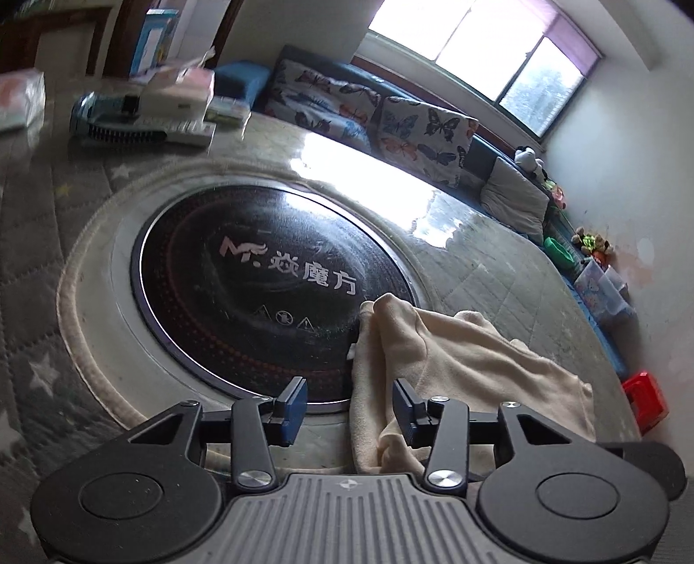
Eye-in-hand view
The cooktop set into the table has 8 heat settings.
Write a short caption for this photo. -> A gripper reaches toward a table with a built-in round cooktop and a crumpled cloth, with a sofa by a window behind.
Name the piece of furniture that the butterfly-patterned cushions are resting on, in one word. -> Sofa
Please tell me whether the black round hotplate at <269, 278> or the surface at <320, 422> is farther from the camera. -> The black round hotplate at <269, 278>
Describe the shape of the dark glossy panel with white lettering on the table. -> Round, like a disc
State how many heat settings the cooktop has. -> 8 heat settings
